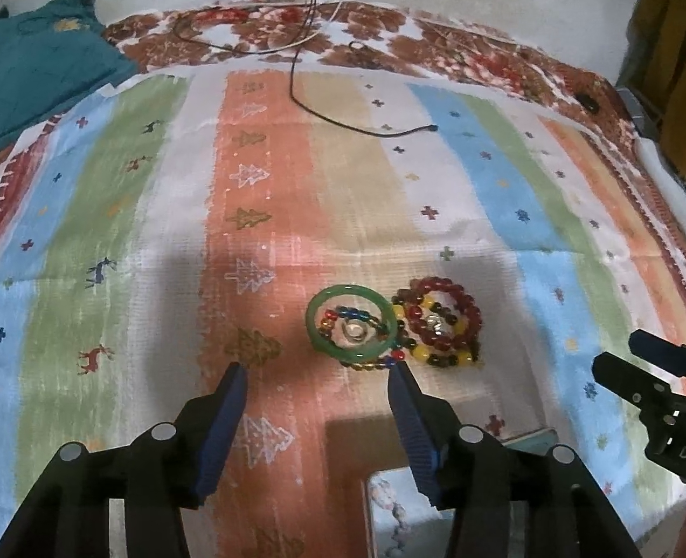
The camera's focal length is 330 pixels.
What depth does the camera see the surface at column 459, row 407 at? approximately 25.0 centimetres
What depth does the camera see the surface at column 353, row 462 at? approximately 21.2 centimetres
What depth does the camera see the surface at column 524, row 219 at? approximately 38.3 centimetres
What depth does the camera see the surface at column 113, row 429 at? approximately 18.4 centimetres
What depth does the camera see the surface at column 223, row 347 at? approximately 23.8 centimetres
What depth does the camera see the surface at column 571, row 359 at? approximately 28.9 centimetres
